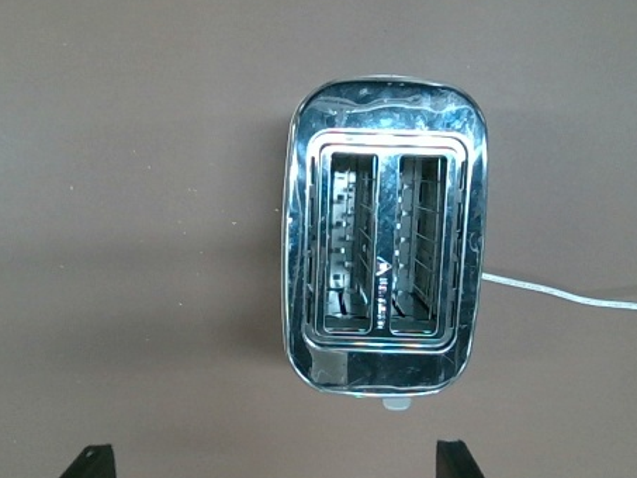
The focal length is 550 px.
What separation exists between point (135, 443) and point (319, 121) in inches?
17.64

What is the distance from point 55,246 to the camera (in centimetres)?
59.7

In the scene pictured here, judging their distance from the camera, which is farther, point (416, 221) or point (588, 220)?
point (588, 220)

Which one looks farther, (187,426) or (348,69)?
(187,426)

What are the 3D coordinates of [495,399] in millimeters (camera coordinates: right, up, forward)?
(202, -184, 617)

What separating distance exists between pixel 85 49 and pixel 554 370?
62.3cm

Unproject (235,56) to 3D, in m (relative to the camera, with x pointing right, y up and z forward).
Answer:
(-0.087, 0.191, 0.575)

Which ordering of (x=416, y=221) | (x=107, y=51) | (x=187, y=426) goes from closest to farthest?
1. (x=416, y=221)
2. (x=107, y=51)
3. (x=187, y=426)

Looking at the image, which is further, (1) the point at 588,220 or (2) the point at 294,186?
(1) the point at 588,220

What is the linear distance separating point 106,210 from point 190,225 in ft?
0.308

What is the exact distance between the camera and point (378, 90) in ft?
1.321

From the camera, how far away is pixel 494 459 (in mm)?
626

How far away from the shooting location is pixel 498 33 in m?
0.573

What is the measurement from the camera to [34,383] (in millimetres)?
614

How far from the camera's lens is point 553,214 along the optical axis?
23.37 inches

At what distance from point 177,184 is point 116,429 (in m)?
0.294

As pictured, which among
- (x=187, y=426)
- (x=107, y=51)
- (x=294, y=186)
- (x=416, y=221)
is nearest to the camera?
(x=294, y=186)

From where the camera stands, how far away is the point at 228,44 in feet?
1.883

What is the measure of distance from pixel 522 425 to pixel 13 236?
61.3cm

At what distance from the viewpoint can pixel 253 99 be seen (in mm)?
580

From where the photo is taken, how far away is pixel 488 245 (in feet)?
1.959

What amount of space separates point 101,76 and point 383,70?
0.977ft

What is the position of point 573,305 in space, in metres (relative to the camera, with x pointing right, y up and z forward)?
(0.284, -0.075, 0.605)
